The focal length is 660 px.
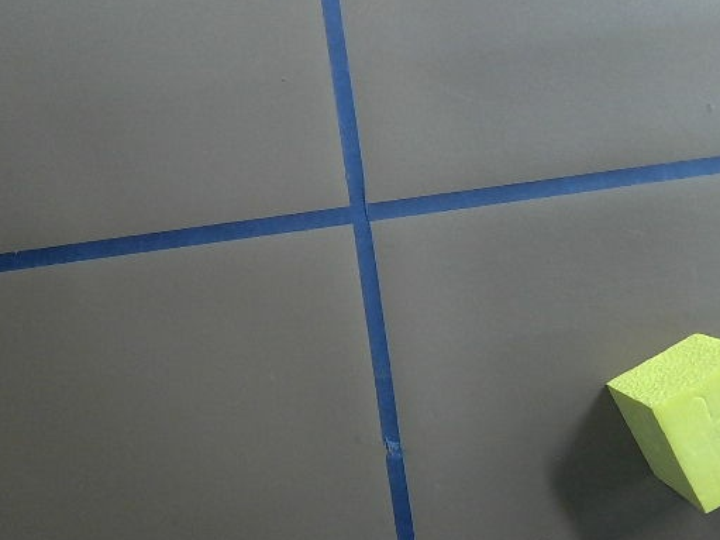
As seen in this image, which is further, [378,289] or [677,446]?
[378,289]

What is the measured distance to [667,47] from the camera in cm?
36.4

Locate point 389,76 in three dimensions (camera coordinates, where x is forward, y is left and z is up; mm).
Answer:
(365, -17, 107)

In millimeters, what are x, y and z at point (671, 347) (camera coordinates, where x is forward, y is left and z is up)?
(366, -179, -44)

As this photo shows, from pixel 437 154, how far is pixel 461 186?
22 mm

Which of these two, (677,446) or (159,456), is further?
(159,456)

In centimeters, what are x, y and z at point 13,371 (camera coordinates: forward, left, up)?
(37.0, 19.1, -5.6)

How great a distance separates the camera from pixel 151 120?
36.7cm

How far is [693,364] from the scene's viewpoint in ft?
1.078

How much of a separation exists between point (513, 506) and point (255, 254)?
0.675ft

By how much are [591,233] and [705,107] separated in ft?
0.316

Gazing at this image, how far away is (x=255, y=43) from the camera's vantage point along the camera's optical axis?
0.365 meters

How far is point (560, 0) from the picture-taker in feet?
1.193

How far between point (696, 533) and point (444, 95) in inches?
11.54

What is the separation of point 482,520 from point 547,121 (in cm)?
23.0

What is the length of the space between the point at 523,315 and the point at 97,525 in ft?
0.876

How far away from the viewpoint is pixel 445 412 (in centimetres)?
36.9

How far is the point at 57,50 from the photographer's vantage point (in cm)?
36.6

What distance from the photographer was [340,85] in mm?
366

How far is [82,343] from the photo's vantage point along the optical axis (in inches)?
14.54

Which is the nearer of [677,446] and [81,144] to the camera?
[677,446]
